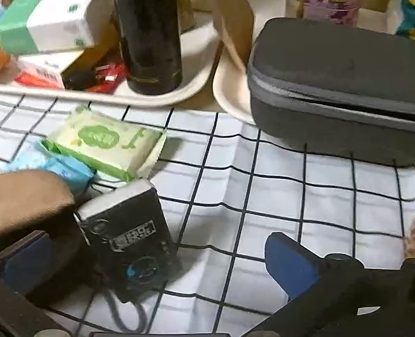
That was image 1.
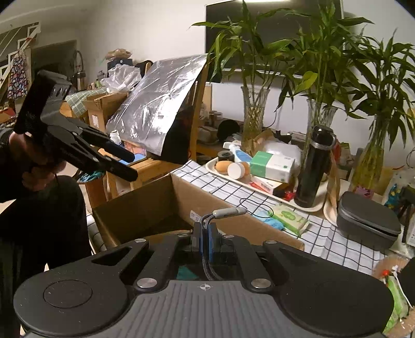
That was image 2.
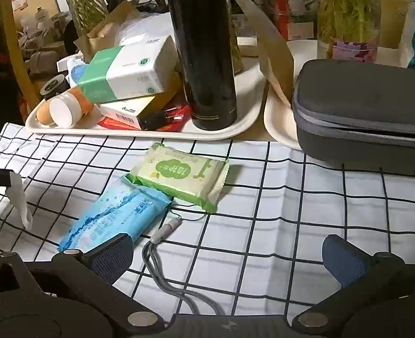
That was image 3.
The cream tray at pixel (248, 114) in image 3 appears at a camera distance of 38.4 cm.
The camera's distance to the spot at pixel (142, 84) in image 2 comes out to 100.2 cm.
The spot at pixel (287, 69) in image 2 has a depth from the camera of 55.2 cm.
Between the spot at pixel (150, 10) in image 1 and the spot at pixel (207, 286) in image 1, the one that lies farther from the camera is the spot at pixel (150, 10) in image 1.
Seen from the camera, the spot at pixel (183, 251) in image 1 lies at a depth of 27.1 cm.
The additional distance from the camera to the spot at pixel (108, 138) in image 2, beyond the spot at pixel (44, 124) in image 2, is 11.0 cm.
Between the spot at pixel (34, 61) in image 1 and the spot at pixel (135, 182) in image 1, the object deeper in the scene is the spot at pixel (34, 61) in image 1.
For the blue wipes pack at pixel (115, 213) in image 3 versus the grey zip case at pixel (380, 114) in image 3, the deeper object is the blue wipes pack.
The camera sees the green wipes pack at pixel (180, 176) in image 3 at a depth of 31.8 cm.
